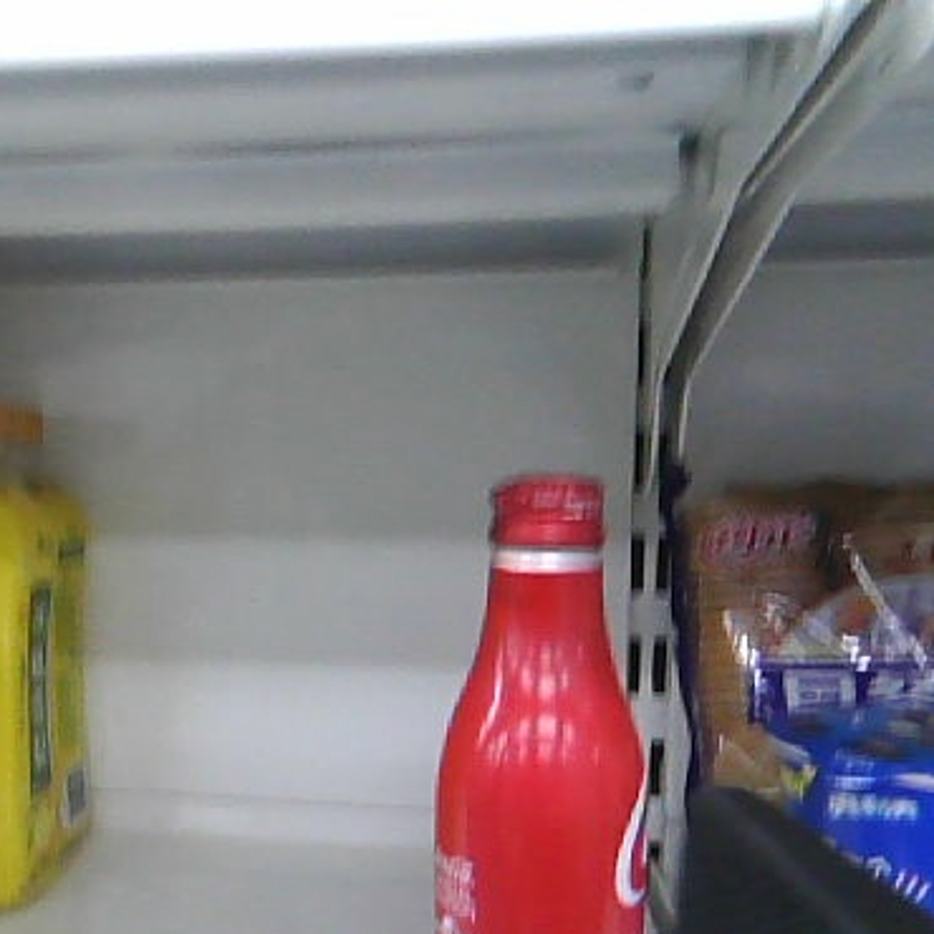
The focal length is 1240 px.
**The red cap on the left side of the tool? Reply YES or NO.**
NO.

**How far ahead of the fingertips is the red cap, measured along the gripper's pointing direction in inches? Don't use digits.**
Seven inches.

